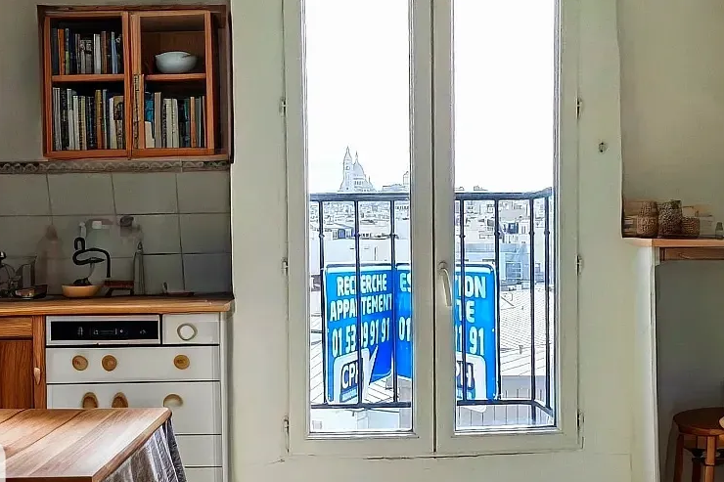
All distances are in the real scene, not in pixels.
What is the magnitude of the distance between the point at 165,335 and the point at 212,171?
77cm

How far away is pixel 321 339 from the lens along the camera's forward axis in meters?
3.02

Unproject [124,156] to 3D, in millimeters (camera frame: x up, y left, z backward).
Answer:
(307, 869, -3102)

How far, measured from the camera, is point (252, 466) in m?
3.00

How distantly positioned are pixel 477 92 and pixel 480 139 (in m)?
0.17

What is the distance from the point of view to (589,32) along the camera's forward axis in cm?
301

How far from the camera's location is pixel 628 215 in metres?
3.07

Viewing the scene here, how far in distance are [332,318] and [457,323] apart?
1.49 feet

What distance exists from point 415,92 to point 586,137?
2.09ft

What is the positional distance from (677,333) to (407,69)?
1.48 m

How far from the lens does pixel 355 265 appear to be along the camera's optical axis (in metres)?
3.03

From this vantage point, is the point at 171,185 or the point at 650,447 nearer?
the point at 650,447

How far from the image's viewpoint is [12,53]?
336 cm

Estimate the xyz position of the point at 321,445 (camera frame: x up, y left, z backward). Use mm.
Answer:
(-736, 146, -2994)

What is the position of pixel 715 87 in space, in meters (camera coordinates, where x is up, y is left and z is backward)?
(0.59, -1.36, -3.22)

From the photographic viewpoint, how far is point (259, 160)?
3001mm

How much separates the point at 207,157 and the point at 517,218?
116 centimetres

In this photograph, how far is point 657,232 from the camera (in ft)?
9.77

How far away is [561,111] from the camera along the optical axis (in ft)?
9.86
